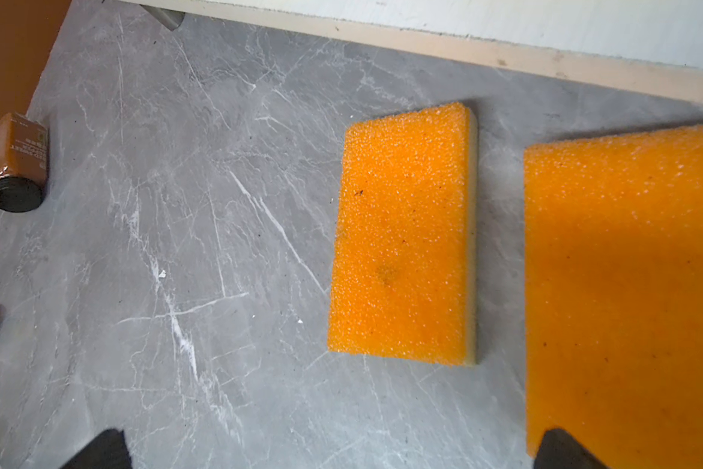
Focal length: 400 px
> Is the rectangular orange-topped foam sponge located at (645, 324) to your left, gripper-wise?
no
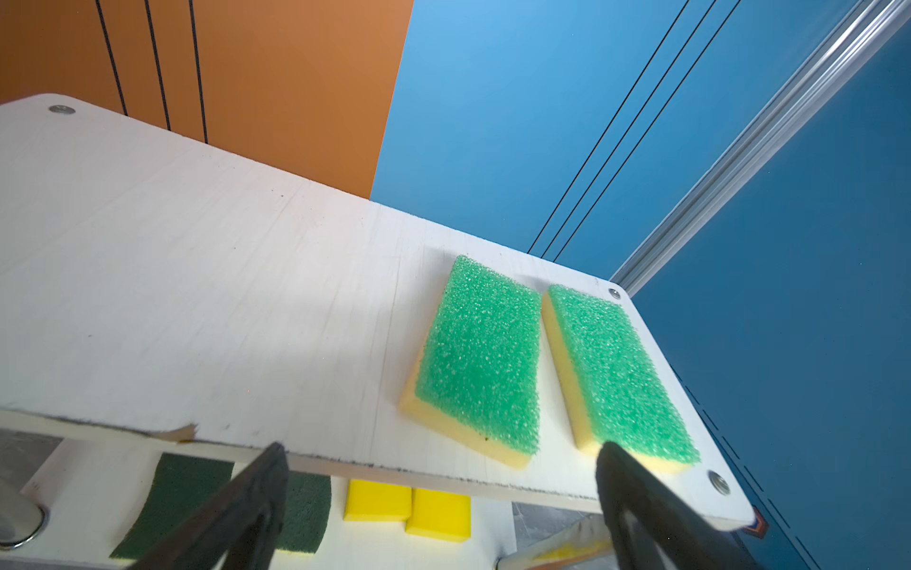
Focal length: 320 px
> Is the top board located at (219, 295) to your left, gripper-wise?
yes
